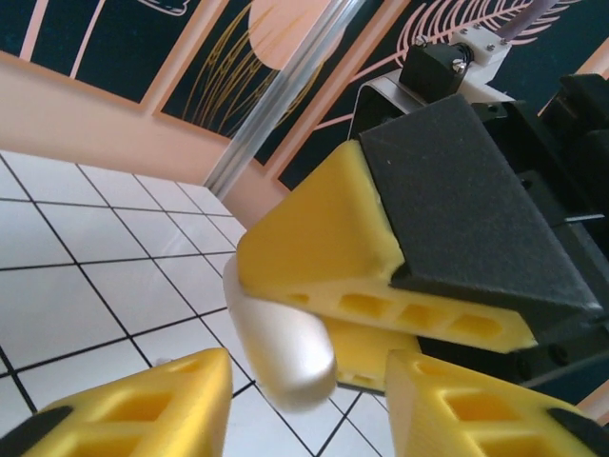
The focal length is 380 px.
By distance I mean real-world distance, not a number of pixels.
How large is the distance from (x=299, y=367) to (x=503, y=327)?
4.4 cm

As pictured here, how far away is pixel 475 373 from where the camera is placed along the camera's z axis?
75mm

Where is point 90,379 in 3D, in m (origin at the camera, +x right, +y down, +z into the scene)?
(-0.168, 0.118, 0.295)

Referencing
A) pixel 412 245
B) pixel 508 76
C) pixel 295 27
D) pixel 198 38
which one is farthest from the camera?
pixel 295 27

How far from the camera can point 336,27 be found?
73.6 cm

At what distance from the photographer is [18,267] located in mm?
334

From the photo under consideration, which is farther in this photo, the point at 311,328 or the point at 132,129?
the point at 132,129

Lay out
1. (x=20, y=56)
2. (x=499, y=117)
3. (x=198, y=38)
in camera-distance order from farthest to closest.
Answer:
(x=198, y=38) → (x=20, y=56) → (x=499, y=117)

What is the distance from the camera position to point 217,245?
0.622 m

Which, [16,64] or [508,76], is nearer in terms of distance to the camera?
[16,64]

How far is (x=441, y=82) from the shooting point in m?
0.143

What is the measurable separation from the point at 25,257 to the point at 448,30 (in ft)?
2.370

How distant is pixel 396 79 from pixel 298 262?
0.112 meters

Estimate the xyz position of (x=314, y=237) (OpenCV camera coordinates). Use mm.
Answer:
(2, 1, 80)

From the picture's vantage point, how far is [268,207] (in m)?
0.811

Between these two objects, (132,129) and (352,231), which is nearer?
(352,231)

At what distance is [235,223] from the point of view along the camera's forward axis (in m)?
0.752

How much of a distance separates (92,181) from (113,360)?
305 millimetres

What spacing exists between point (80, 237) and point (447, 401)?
0.446 meters

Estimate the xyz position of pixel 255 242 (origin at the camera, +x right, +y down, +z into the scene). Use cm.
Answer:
(-1.1, 0.3, 8.9)

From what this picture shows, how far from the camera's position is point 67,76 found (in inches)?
18.24

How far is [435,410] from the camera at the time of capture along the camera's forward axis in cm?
6.4

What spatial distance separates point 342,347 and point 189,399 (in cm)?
7.0
